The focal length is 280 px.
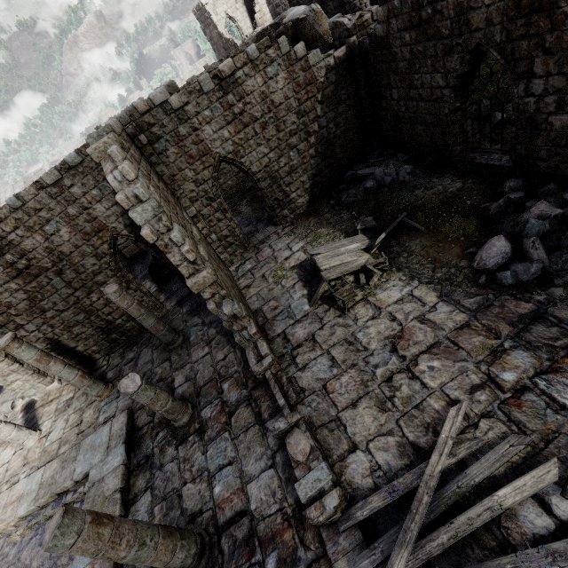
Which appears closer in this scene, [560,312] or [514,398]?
[514,398]

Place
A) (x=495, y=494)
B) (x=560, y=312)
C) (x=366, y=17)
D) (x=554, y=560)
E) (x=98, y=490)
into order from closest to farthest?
(x=554, y=560) → (x=495, y=494) → (x=560, y=312) → (x=98, y=490) → (x=366, y=17)

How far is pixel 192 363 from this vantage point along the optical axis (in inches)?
403

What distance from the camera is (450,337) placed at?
21.9 ft

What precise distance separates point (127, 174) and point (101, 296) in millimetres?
7546

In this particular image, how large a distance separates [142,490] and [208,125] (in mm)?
11890

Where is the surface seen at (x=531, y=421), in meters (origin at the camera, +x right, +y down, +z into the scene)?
(4.39, 2.43, 5.04)

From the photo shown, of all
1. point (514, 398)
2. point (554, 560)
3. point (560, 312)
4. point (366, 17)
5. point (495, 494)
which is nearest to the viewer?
point (554, 560)

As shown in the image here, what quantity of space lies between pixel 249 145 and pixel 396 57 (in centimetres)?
589

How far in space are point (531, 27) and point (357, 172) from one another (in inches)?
255

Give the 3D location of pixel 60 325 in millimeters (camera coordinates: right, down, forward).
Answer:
(-9615, 1778, 12234)

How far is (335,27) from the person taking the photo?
11.0 meters

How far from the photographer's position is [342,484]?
18.6 feet

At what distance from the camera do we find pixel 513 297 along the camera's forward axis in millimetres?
6617

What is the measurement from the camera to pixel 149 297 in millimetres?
13180

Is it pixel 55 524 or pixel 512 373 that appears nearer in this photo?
pixel 55 524

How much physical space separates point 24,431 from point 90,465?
4.84 meters

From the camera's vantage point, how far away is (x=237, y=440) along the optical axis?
24.1ft

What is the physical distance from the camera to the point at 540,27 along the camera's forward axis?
601 cm

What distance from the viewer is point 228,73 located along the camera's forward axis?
10.0 metres

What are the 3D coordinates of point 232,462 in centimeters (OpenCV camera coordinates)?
(-126, 440, 698)

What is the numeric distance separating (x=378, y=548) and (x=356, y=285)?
6235mm

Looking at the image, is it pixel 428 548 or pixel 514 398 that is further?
pixel 514 398
